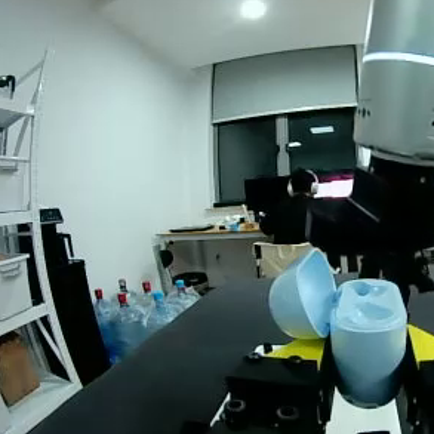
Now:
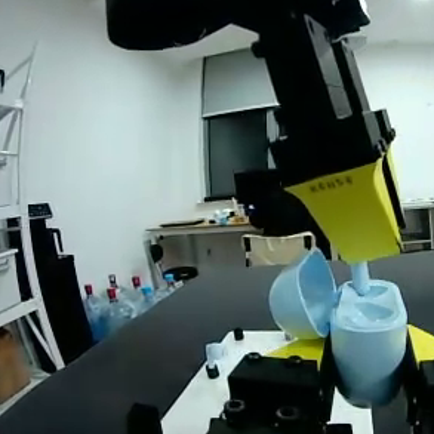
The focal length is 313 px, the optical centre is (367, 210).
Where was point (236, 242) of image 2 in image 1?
[246, 248]
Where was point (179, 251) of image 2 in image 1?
[189, 256]
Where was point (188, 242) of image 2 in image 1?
[197, 247]
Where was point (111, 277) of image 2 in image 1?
[121, 282]
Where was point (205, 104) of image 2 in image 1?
[214, 110]
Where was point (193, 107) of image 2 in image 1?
[203, 113]
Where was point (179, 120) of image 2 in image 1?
[190, 126]
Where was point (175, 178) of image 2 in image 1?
[185, 184]
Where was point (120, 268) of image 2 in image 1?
[130, 273]
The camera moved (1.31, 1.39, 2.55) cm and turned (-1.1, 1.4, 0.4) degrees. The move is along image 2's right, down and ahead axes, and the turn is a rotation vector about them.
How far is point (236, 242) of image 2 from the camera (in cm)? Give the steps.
Same point in image 1: (246, 248)
Lens distortion: too large to triangulate
Depth by eye ≈ 259.6 cm
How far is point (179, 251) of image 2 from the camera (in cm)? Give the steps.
Same point in image 1: (189, 256)
Lens distortion: too large to triangulate
Depth by eye ≈ 256.9 cm
